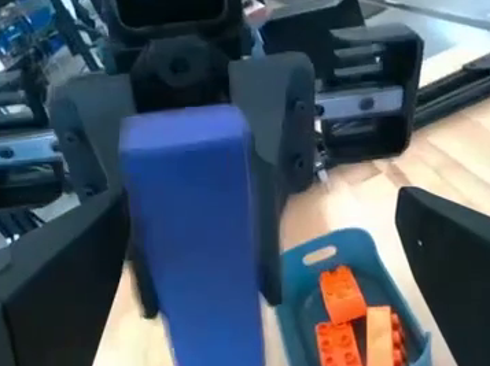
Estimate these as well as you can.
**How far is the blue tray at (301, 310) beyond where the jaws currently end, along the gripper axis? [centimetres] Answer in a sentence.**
The axial distance from the jaws to the blue tray at (301, 310) is 23.9 centimeters.

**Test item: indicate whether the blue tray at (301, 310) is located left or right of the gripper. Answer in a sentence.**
With respect to the fingers, the blue tray at (301, 310) is located on the right.

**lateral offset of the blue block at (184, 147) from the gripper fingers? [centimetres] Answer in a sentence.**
For the fingers to line up with the blue block at (184, 147), the hand should shift 1.9 centimeters to the left.

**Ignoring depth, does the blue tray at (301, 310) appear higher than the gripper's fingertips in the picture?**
No.

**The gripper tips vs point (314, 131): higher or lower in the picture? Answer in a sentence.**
In the picture, the gripper tips appear lower than point (314, 131).

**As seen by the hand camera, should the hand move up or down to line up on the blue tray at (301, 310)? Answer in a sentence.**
In this camera frame, the fingers aim at the blue tray at (301, 310) once they move down.

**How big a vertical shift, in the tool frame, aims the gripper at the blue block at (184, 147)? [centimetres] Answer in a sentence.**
Looking through the wrist camera, the vertical separation between the gripper's forward line and the blue block at (184, 147) is 2.1 centimeters up.

